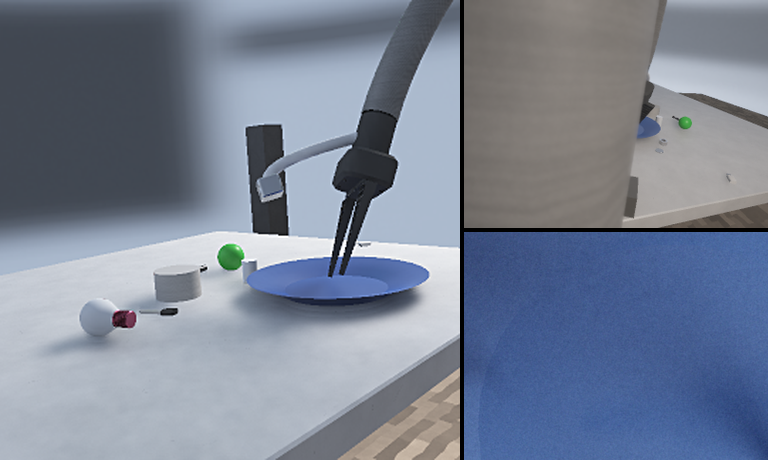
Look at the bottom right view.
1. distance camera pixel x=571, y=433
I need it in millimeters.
128mm.
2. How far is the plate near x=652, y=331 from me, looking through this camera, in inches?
4.4in.
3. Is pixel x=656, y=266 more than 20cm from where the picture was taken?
No.
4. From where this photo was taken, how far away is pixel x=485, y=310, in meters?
0.124m.
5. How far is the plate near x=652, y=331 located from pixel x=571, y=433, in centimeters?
3.9cm.
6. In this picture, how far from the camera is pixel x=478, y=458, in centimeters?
14.1cm.
